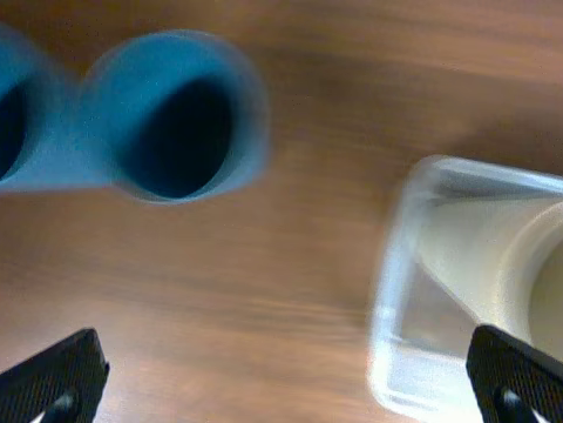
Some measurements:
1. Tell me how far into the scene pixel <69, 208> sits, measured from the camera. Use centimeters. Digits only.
38.4
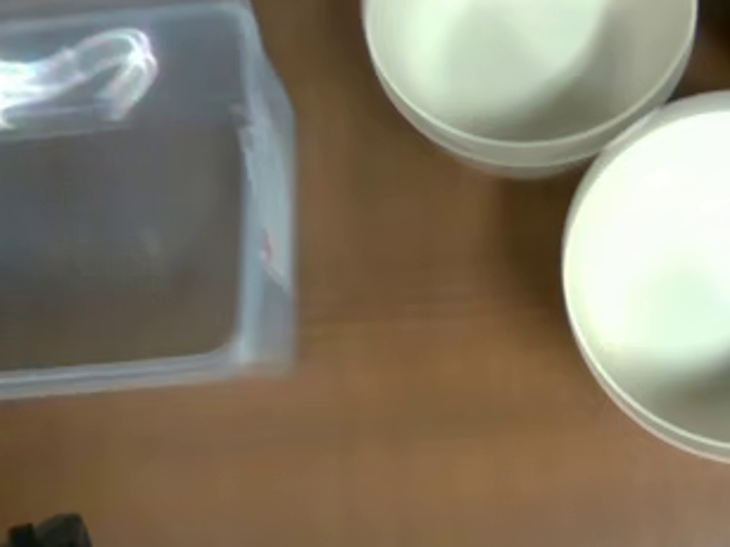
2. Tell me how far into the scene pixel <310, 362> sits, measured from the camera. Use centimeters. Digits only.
43.3
